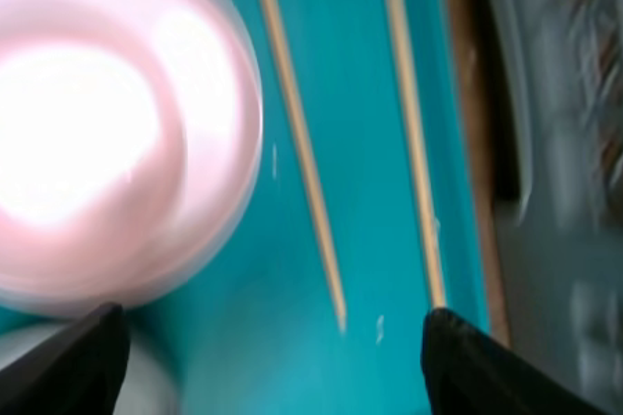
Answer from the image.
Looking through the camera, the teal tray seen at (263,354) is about 26.5 centimetres away.
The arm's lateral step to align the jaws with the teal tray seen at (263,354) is 0.8 centimetres to the left.
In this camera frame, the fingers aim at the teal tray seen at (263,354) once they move down.
